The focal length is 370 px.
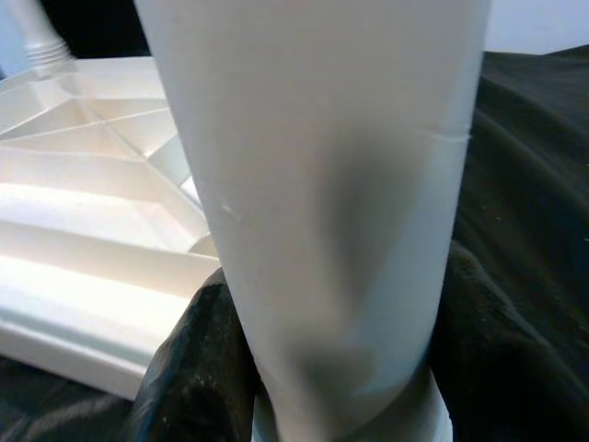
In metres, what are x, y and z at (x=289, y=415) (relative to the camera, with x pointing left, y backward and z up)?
(0.001, -0.066, -0.035)

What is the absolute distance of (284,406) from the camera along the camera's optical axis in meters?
0.065

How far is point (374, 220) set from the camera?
5.0 centimetres

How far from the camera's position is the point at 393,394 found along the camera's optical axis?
6.2cm

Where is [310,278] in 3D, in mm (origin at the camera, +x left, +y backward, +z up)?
(-2, -51, -9)

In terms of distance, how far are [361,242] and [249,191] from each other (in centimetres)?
1.6

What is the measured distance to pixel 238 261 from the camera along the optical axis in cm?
5.5

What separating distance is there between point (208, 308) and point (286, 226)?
24mm

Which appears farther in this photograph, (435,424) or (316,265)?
(435,424)

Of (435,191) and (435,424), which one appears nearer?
(435,191)

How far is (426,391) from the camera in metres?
0.068

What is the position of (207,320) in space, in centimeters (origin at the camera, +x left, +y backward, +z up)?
(1.4, -6.1, -1.7)

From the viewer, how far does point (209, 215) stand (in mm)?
55

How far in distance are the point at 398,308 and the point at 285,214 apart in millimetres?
22

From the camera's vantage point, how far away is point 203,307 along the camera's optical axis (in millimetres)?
64

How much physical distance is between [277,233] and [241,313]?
0.058 feet

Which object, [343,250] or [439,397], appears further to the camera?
[439,397]

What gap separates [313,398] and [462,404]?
0.024 m

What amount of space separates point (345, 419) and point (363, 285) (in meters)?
0.027

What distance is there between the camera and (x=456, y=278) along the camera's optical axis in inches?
2.59

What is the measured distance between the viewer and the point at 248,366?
0.210 ft
